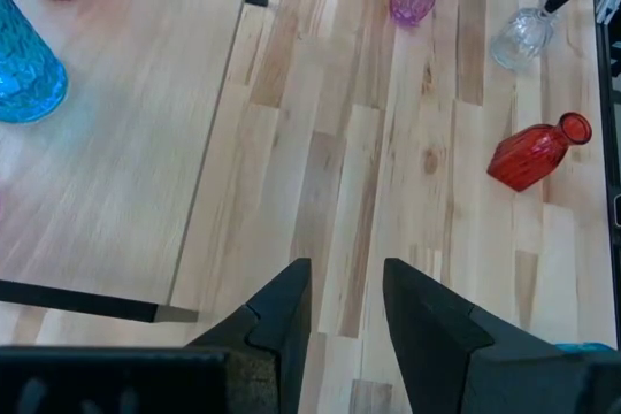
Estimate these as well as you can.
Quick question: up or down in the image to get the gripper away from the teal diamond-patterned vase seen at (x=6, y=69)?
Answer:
Down.
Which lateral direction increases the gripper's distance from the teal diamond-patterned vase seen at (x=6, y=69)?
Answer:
Right.
